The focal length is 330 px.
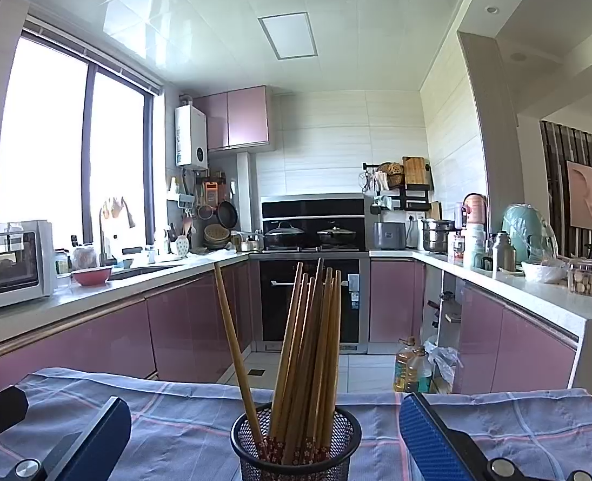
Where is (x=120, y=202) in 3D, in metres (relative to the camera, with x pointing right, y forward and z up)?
(-0.870, 1.510, 0.225)

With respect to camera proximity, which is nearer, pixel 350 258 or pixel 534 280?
pixel 534 280

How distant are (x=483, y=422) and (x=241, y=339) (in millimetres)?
2206

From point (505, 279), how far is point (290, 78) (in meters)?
2.434

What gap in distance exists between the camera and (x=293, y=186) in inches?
119.92

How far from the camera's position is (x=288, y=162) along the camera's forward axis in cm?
304.7

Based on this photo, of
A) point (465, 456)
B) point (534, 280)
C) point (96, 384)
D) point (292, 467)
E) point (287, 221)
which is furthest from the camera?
point (287, 221)

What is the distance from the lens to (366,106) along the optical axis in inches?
115.19

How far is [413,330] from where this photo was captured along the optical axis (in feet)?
7.733

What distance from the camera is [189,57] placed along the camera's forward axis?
210.9cm

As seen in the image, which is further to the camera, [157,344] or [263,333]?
[263,333]

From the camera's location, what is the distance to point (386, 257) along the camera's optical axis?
237.2 centimetres

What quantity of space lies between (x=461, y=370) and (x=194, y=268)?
1355 mm

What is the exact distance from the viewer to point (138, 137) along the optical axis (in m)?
2.297

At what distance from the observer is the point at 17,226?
28.51 inches

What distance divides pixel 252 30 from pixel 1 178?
1.692 meters

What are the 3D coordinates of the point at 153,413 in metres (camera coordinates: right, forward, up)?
(-0.185, 0.360, -0.219)

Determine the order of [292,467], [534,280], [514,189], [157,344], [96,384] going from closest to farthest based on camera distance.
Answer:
[292,467] → [96,384] → [534,280] → [157,344] → [514,189]

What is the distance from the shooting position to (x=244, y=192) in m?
3.045

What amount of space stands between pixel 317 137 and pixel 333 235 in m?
1.019

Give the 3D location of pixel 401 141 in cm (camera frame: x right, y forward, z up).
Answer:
(97.6, 289.4, 94.6)

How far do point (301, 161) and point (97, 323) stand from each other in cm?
246.4

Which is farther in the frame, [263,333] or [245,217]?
[245,217]
